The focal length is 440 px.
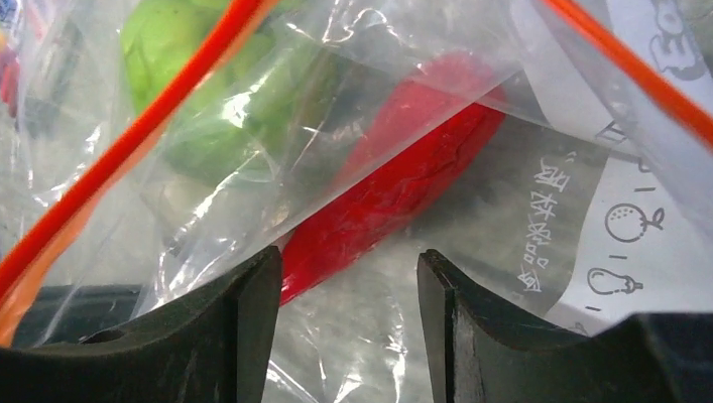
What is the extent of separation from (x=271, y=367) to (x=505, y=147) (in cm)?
17.0

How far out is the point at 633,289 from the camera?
0.126m

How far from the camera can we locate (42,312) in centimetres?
13.2

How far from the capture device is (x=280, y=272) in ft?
0.456

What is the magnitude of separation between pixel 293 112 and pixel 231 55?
27 millimetres

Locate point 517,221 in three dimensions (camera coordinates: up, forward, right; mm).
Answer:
(-6, 141, 53)

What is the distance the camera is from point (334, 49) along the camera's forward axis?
0.136 meters

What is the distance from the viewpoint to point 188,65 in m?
0.135

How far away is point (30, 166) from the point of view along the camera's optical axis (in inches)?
13.21

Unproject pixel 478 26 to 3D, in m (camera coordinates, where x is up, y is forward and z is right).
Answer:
(0.051, 0.128, 0.036)

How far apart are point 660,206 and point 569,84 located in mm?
42

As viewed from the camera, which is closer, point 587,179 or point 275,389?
point 587,179

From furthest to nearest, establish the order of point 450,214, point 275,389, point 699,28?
point 275,389 > point 450,214 > point 699,28

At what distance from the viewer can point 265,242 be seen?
160 millimetres

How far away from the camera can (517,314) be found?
87 mm

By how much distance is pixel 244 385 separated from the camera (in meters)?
0.099

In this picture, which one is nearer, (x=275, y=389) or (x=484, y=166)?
(x=484, y=166)

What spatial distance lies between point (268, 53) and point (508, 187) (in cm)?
8.7

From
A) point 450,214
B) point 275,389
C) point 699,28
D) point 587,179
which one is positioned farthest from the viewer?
point 275,389

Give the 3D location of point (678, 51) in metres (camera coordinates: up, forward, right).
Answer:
(0.037, 0.105, 0.079)

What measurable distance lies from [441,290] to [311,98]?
0.073 m

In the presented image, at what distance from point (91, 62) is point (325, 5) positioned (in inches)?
7.18

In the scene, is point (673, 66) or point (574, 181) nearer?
point (673, 66)
